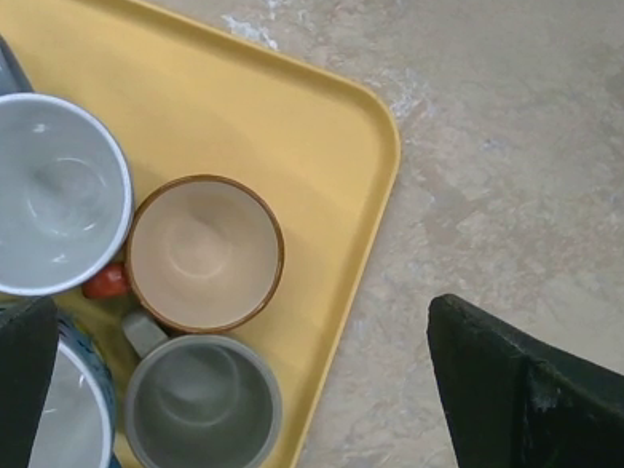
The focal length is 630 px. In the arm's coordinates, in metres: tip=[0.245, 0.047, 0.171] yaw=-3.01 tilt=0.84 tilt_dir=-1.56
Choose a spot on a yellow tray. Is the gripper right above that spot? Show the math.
Yellow tray: pixel (195, 99)
Going straight down, the gripper lands at: (202, 255)
Error right in the image ≈ -0.002 m
Error up in the image ≈ 0.075 m
Image right, in the arm's axes = (cos(yaw), sin(yaw)) = (cos(-3.01), sin(-3.01)) = (-0.991, -0.131)
Image up, in the arm's axes = (-sin(yaw), cos(yaw)) = (0.131, -0.991)
Move = error right × image right + error up × image up = -0.002 × (-0.991, -0.131) + 0.075 × (0.131, -0.991) = (0.012, -0.074) m
Goal = tip + move = (0.245, 0.047) + (0.012, -0.074) = (0.257, -0.027) m
Length of the move = √(0.012² + (-0.074)²) = 0.075 m
Lined up (within 0.02 m)? 0.075 ≥ 0.02, so no
